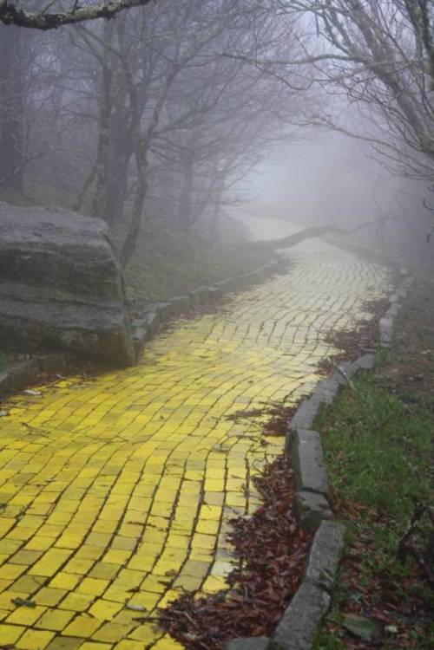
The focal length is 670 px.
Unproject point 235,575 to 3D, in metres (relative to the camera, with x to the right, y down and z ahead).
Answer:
(0.10, 1.33, 3.53)

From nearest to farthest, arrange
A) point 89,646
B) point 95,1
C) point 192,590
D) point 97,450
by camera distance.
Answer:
point 89,646
point 192,590
point 97,450
point 95,1

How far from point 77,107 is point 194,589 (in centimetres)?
1619

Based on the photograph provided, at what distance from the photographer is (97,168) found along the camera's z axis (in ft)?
36.9

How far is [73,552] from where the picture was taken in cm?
369

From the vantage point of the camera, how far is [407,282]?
17094mm

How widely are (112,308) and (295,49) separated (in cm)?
1433

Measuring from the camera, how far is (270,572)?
3537 millimetres

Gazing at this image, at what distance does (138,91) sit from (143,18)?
3.45 metres

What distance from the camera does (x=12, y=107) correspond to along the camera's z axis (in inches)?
468

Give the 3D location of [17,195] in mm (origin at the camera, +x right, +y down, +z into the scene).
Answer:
(-4255, -2771, 14266)

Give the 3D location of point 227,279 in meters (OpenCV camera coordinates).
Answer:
(0.23, -0.97, 14.18)

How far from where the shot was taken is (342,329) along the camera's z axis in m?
10.6

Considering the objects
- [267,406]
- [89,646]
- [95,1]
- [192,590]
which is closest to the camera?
[89,646]

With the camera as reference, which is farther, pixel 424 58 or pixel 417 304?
pixel 417 304

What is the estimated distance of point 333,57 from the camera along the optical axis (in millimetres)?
8211

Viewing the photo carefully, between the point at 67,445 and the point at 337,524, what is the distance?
236cm

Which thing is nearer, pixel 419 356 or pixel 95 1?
pixel 419 356

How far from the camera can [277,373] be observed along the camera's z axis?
7.52m

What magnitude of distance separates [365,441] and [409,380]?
2512 millimetres

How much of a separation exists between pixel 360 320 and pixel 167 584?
28.6 ft

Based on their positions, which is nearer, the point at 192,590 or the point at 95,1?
the point at 192,590

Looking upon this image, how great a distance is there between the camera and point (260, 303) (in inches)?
494
